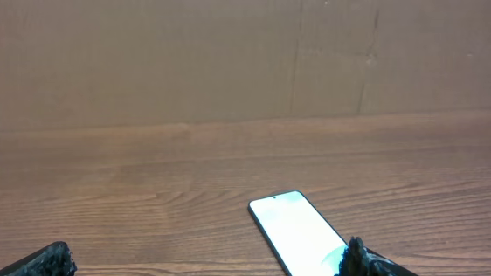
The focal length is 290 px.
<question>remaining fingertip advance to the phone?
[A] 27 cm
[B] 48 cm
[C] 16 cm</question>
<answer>[C] 16 cm</answer>
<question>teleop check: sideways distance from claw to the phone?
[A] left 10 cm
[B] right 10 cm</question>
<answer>[B] right 10 cm</answer>
